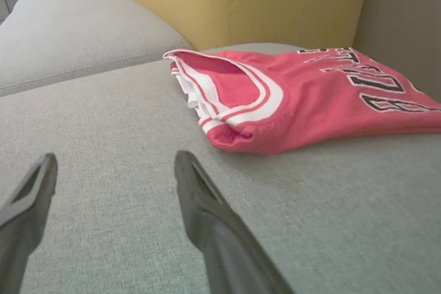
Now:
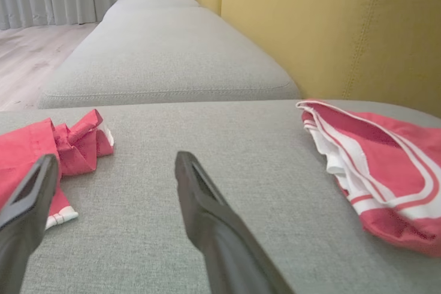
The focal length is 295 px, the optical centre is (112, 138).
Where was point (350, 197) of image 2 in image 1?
[200, 122]
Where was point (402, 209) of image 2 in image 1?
[228, 119]
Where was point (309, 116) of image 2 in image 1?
[174, 63]
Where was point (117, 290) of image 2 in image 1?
hidden
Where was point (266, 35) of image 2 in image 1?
[161, 3]
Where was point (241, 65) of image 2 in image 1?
[137, 33]
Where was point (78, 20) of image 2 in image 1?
out of view
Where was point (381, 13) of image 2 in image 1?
out of view
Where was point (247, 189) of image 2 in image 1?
[123, 137]
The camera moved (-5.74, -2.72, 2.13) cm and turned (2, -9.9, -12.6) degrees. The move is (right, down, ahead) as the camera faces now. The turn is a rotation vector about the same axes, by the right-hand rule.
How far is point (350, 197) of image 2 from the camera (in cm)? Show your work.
In image 1: (200, 122)
Lens distortion: too large to triangulate
Depth by eye: about 20.9 cm
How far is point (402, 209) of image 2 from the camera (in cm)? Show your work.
In image 1: (228, 119)
Lens distortion: too large to triangulate
Depth by eye: about 16.8 cm
